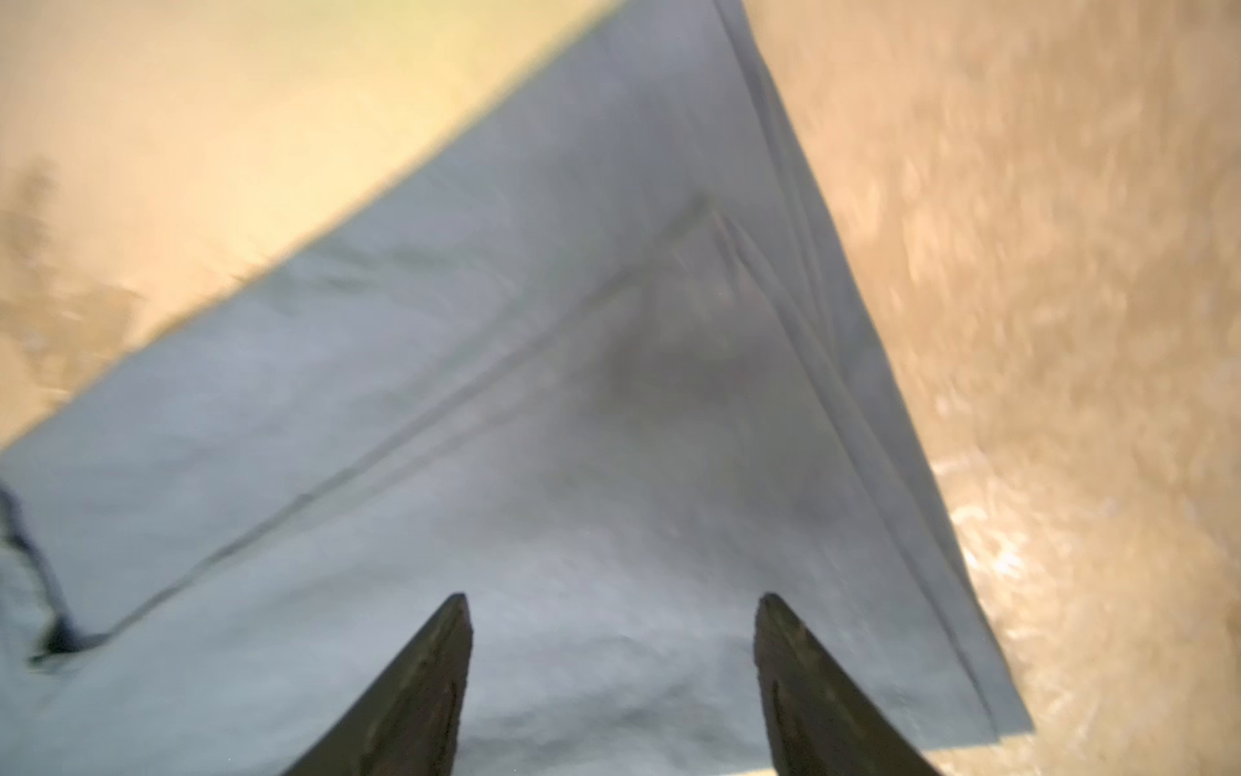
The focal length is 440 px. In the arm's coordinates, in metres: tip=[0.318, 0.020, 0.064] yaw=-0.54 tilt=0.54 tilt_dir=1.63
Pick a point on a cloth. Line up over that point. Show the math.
Cloth: at (553, 397)
Where the gripper would land: (656, 547)
Error right in the image ≈ -0.034 m
Error up in the image ≈ 0.045 m
Image right, in the arm's axes = (cos(yaw), sin(yaw)) = (cos(-0.54), sin(-0.54)) = (0.858, -0.514)
Image up, in the arm's axes = (-sin(yaw), cos(yaw)) = (0.514, 0.858)
Move = error right × image right + error up × image up = -0.034 × (0.858, -0.514) + 0.045 × (0.514, 0.858) = (-0.006, 0.056) m
New position = tip + move = (0.318, 0.020) + (-0.006, 0.056) = (0.312, 0.076) m
Distance to move = √((-0.006)² + 0.056²) = 0.056 m
Lined up to begin with (within 0.02 m)? 0.056 ≥ 0.02, so no
